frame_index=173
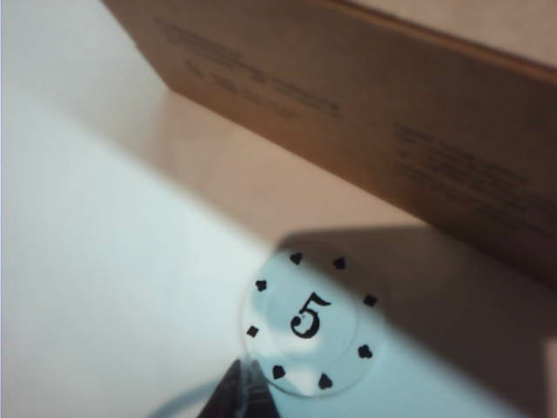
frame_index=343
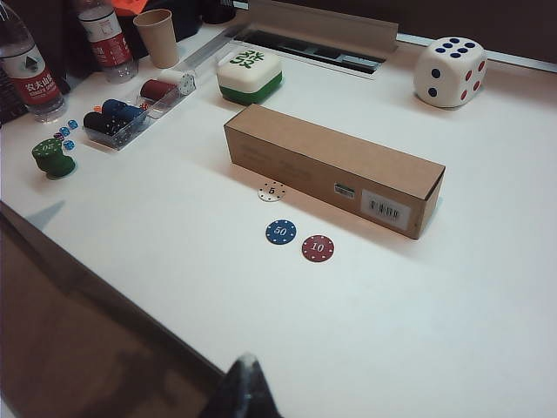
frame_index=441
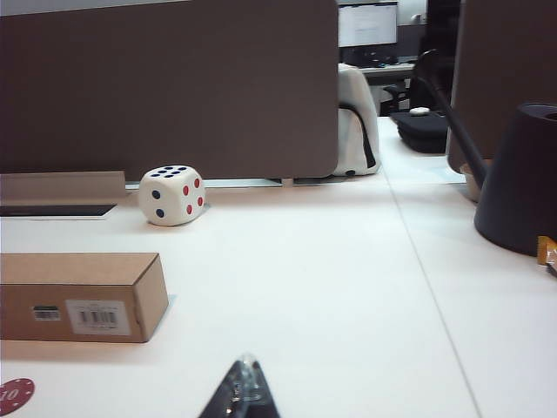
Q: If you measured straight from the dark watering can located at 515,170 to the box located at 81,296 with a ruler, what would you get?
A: ~514 millimetres
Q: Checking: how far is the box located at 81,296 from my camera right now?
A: The box located at 81,296 sits about 380 millimetres away.
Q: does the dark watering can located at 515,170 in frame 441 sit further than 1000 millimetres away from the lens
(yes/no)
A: No.
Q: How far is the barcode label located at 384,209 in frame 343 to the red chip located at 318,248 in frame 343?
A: Looks like 91 millimetres.
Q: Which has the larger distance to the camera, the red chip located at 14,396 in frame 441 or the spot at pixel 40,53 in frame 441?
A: My answer is the spot at pixel 40,53 in frame 441.
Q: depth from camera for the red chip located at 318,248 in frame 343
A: It's 474 millimetres away.
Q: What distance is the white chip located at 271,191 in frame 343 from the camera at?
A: 547 millimetres, roughly.
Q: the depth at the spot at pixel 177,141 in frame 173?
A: Estimated at 136 millimetres.
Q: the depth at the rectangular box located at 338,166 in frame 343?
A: I'd say 472 millimetres.
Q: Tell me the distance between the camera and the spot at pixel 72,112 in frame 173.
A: Looks like 153 millimetres.
